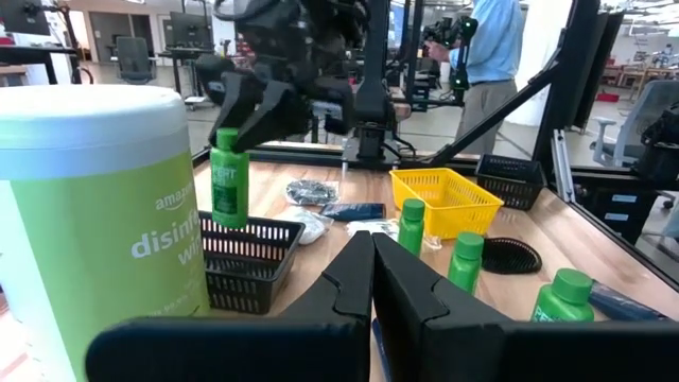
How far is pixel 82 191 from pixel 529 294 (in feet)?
1.445

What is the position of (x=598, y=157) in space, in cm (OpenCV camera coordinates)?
(247.1, -35.4, 327.1)

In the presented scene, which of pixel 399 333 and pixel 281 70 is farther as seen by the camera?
pixel 281 70

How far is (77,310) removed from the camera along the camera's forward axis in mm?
191

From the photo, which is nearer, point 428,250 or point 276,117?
point 276,117

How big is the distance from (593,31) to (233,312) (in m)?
0.810

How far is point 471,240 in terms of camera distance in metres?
0.312

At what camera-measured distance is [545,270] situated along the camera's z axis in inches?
17.87

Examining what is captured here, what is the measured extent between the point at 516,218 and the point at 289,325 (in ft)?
2.117

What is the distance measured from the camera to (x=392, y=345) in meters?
0.081

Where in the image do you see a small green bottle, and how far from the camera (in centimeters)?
[226, 183], 31.7 centimeters

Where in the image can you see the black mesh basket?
(243, 263)

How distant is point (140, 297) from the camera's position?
0.674 ft

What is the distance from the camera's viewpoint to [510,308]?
0.380 meters

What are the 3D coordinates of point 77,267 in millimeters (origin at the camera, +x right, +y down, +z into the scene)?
(-142, 40, 184)

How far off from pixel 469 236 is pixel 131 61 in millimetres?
4570

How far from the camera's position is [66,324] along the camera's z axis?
19.2 centimetres

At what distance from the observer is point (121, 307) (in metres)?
0.200

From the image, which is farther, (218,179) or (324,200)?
(324,200)
